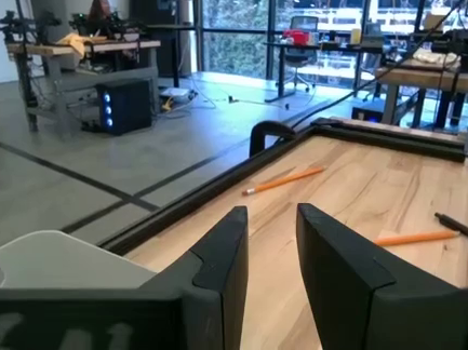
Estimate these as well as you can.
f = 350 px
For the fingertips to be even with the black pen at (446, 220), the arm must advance 30.2 centimeters.
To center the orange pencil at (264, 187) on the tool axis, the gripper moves 2.9 centimeters to the right and 17.3 centimeters down.
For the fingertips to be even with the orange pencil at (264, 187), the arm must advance 40.4 centimeters.
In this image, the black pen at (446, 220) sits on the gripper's right.
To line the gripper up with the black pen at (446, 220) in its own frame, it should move 26.0 centimeters to the right and 17.4 centimeters down.
